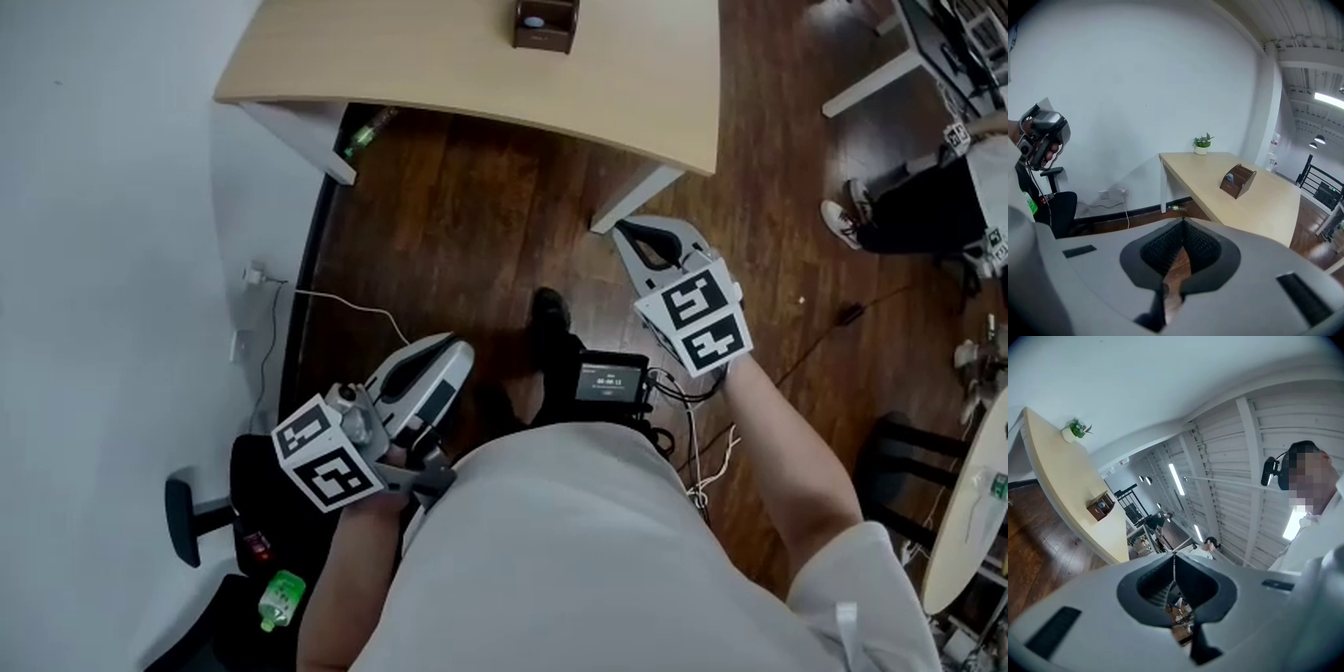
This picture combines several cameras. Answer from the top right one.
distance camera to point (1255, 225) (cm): 26.0
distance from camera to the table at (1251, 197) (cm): 40.6
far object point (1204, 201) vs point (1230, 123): point (1230, 123)
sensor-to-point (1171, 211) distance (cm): 119.6
